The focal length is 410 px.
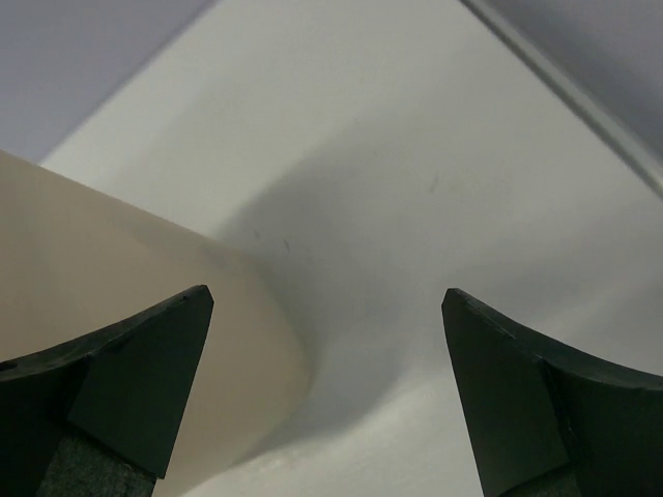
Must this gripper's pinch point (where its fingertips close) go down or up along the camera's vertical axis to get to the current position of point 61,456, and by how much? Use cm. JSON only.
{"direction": "down", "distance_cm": 2.0}

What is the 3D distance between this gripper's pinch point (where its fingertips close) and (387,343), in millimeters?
212

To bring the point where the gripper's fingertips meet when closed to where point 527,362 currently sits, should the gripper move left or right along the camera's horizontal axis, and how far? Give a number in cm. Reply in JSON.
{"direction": "right", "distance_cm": 4.3}

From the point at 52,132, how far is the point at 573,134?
60.6 cm

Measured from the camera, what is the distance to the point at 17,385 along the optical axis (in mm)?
64

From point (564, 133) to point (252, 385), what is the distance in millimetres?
316

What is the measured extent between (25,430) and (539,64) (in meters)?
0.424

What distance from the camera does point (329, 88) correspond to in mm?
421

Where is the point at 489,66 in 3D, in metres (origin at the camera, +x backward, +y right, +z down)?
(-0.367, 0.135, -0.163)

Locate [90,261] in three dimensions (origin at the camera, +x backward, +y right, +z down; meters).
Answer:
(-0.197, -0.122, 0.008)

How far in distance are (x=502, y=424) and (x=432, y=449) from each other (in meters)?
0.254

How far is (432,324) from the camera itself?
33.7cm

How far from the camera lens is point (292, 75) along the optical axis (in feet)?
1.448

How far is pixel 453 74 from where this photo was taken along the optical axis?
37.8cm

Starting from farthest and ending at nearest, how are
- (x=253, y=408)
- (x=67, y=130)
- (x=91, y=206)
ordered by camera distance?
(x=67, y=130)
(x=253, y=408)
(x=91, y=206)

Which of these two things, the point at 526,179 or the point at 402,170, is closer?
the point at 526,179

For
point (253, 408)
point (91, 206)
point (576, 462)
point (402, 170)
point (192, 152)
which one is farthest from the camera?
point (192, 152)

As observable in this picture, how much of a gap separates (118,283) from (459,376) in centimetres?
17.1

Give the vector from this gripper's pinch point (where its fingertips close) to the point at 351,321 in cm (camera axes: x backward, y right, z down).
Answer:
(-21.2, 1.5, 4.8)

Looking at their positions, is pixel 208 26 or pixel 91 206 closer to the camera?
pixel 91 206

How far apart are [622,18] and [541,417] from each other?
0.337m

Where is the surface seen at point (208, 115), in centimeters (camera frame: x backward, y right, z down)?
(-47.0, -15.3, -15.1)

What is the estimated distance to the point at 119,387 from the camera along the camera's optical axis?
9.2cm

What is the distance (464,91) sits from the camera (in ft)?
1.213

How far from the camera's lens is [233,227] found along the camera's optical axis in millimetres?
426

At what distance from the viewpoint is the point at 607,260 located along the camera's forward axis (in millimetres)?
303
